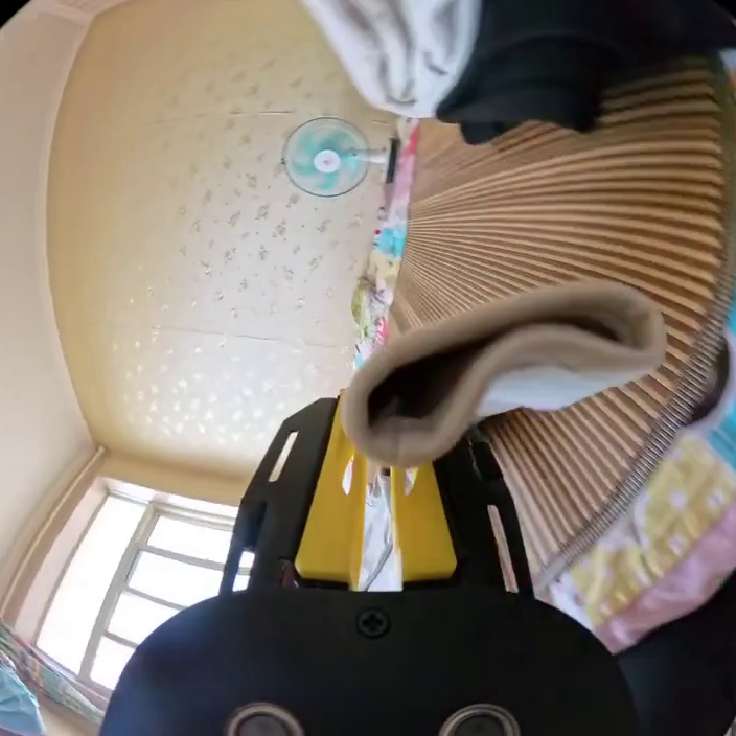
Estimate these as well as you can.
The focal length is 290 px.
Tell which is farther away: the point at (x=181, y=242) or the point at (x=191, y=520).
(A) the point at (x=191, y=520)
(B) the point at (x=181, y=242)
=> A
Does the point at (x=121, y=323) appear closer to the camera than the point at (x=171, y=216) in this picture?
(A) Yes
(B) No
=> B
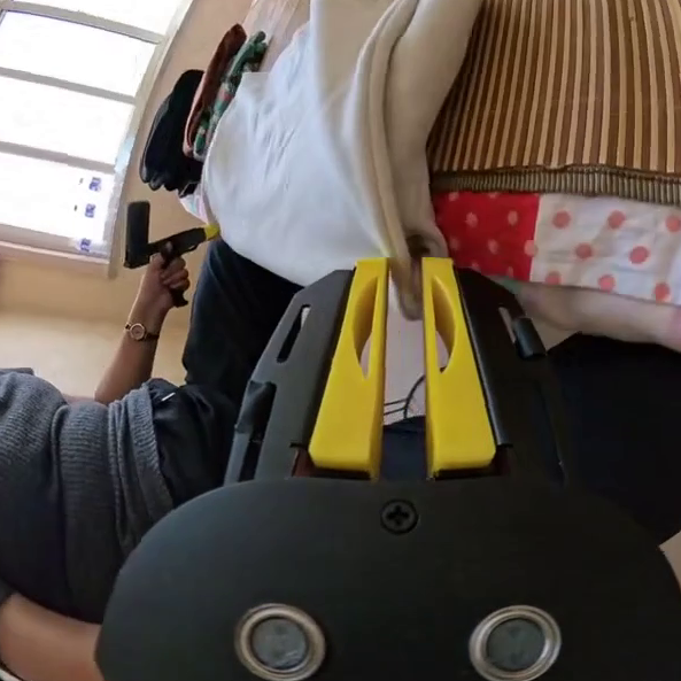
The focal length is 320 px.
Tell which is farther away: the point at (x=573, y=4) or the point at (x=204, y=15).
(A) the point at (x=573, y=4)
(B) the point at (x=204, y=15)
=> B
